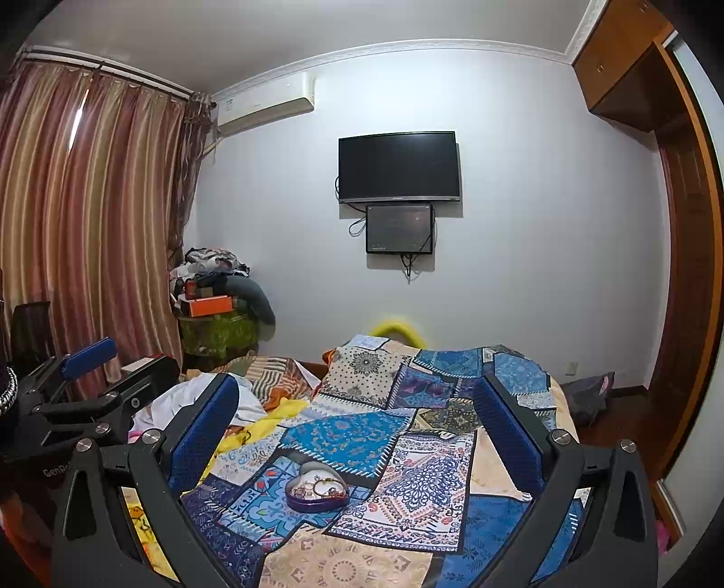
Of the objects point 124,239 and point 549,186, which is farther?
point 124,239

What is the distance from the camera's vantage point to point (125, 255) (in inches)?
56.06

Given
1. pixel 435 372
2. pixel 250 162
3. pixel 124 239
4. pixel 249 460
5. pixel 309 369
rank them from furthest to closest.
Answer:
pixel 250 162 → pixel 124 239 → pixel 309 369 → pixel 435 372 → pixel 249 460

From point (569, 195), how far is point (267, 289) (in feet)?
7.124

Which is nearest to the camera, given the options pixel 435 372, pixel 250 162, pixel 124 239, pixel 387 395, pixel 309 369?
pixel 387 395

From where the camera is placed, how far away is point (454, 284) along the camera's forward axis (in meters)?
1.597

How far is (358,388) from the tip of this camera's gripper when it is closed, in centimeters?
74.5

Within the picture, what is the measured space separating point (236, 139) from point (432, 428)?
2371 mm

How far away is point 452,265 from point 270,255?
1.238 meters

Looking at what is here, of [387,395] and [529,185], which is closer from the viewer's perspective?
[387,395]

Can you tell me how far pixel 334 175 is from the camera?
170.8 centimetres

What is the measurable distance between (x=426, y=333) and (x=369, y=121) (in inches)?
56.32

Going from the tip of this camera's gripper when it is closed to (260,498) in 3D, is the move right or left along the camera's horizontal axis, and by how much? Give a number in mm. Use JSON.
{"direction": "left", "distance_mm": 156}

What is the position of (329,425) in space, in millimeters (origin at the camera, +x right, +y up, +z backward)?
(-52, -282, -577)

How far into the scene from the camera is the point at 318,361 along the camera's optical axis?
1957mm

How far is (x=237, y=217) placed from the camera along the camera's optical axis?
1981 mm

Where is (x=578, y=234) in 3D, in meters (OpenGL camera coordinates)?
(1.405, 0.404, -1.282)

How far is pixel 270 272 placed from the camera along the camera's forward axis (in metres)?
1.956

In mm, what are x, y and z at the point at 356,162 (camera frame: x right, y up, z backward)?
(21, 840, -1580)

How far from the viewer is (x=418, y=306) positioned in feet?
5.531

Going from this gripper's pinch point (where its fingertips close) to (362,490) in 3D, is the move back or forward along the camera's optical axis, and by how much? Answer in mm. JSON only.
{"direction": "forward", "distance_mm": 269}

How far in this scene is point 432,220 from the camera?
1.511m

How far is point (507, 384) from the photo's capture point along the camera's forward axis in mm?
788

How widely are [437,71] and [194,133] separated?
199.6 centimetres

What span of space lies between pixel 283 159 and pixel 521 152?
1616mm

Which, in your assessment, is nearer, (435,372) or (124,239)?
(435,372)

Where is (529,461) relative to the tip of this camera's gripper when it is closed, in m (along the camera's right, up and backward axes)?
(0.055, -0.015, 0.064)
